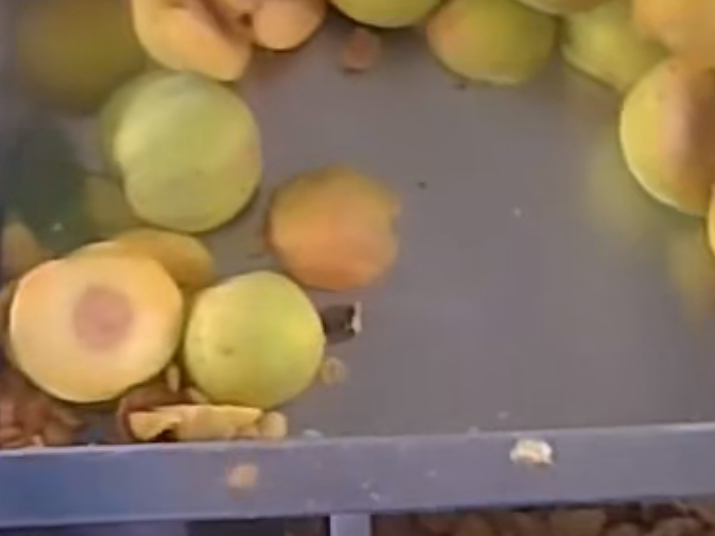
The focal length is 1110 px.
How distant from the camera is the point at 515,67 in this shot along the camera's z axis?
514 mm

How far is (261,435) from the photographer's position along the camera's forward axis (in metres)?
0.461

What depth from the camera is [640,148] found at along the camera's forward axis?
1.553 ft

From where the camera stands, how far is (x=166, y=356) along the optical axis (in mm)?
455

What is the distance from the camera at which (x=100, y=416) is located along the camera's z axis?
46.3 centimetres

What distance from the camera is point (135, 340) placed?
448 millimetres

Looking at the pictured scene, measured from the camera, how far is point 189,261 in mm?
461

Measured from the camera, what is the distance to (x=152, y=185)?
17.97 inches
